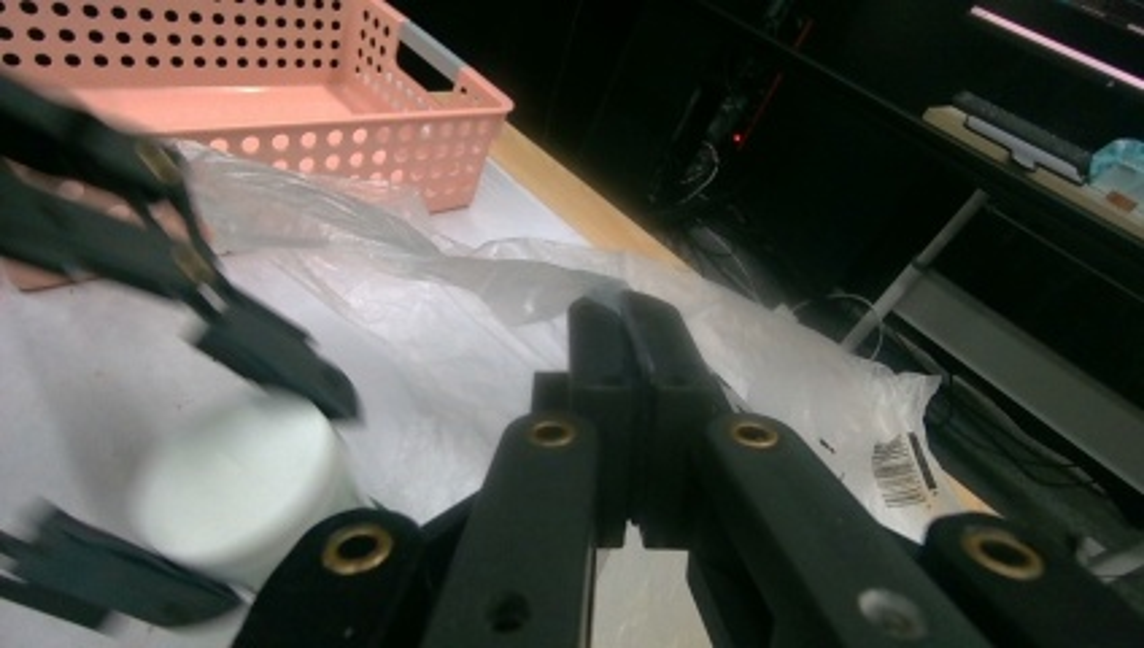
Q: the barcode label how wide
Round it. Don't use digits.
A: two centimetres
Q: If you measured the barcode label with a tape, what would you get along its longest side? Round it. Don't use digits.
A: three centimetres
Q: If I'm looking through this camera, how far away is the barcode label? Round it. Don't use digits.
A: thirty centimetres
